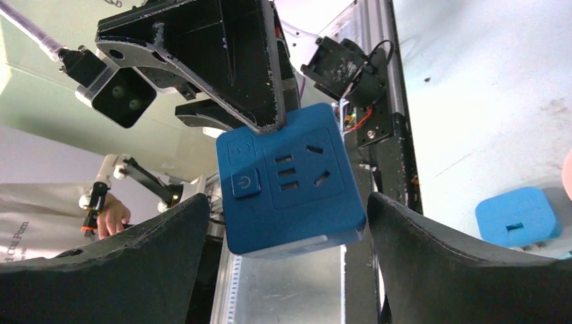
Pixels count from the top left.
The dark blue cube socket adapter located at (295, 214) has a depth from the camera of 4.7 in.
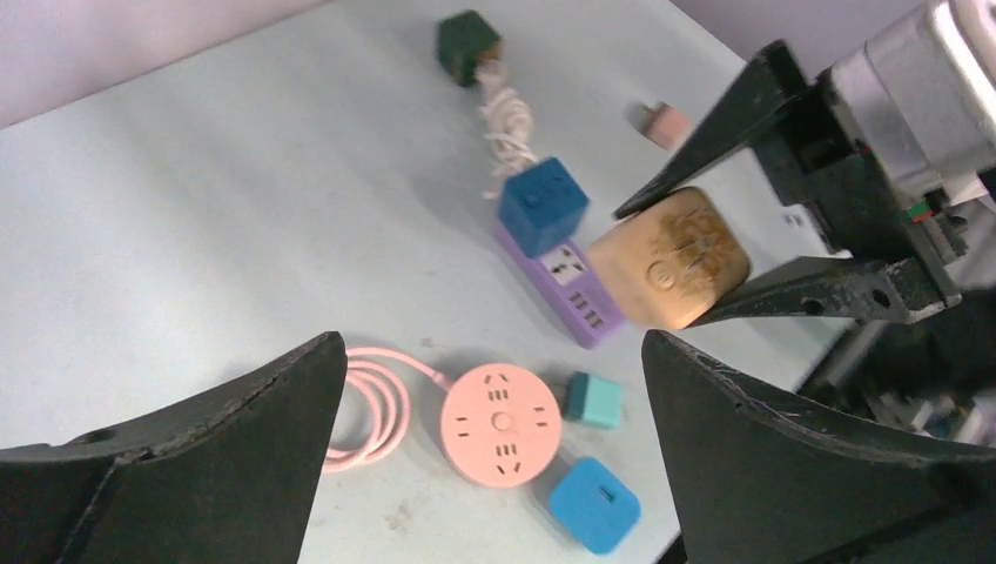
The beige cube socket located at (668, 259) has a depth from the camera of 9.6 in.
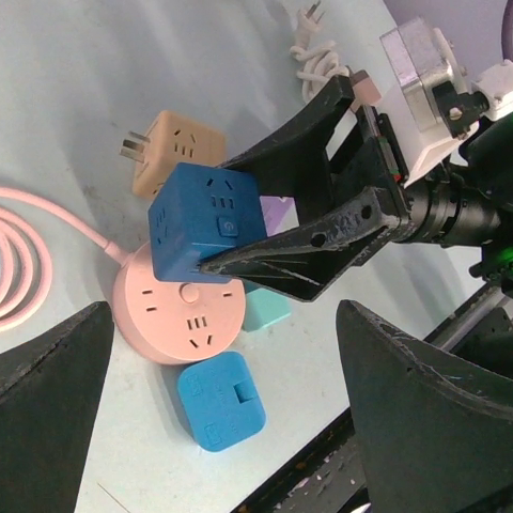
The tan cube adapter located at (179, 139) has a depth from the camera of 13.9 in.
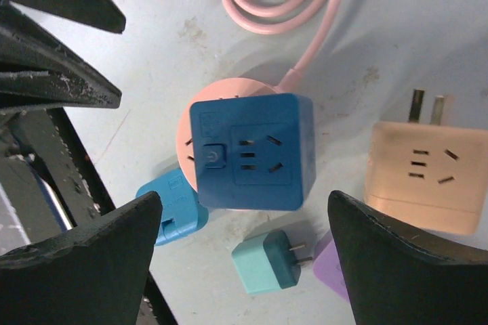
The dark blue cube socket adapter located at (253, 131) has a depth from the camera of 5.8 in.
